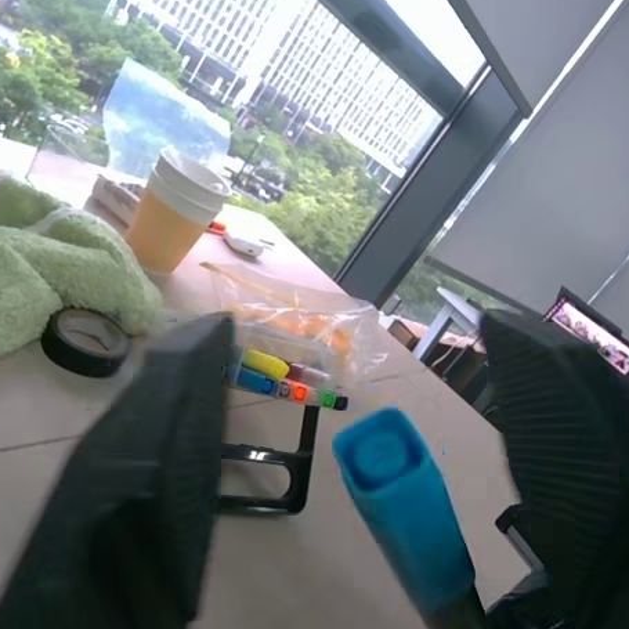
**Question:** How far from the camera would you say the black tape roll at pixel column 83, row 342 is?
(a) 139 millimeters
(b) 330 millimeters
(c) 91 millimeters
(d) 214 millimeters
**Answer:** b

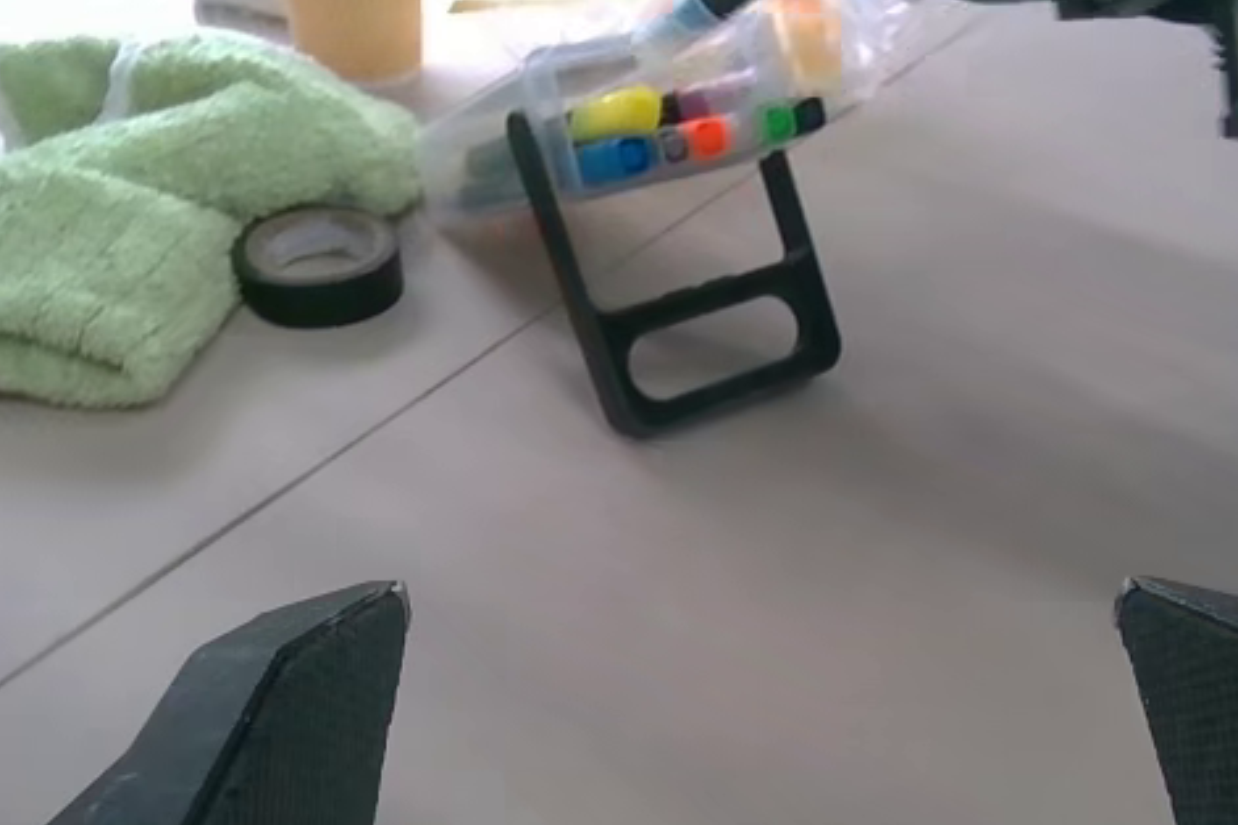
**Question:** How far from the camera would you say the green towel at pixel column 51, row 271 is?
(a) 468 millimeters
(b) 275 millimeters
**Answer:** b

